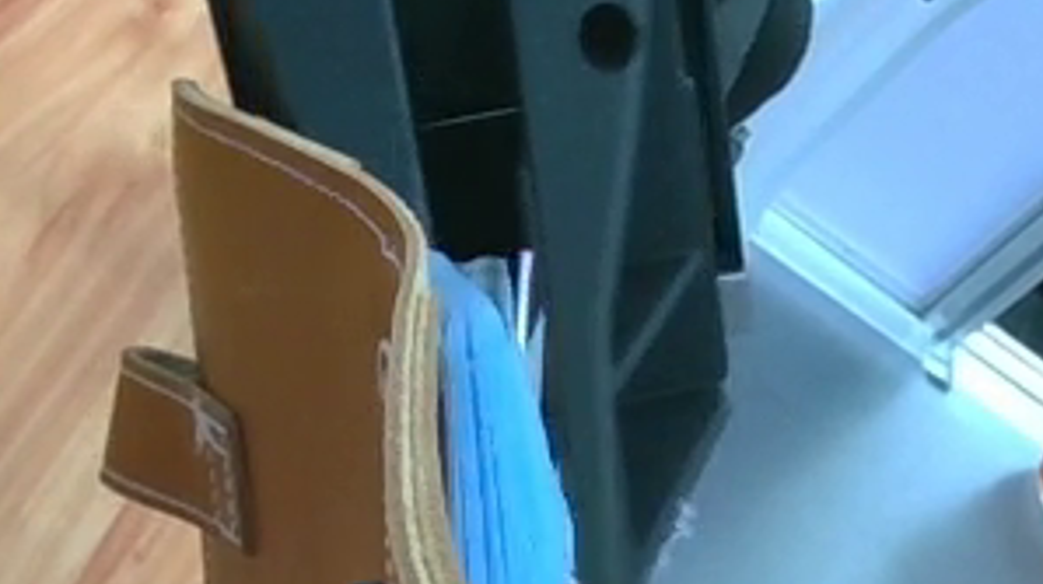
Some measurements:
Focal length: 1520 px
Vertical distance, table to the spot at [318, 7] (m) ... 0.40
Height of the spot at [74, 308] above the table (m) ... 0.00
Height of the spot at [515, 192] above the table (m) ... 0.39
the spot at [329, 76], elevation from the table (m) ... 0.39
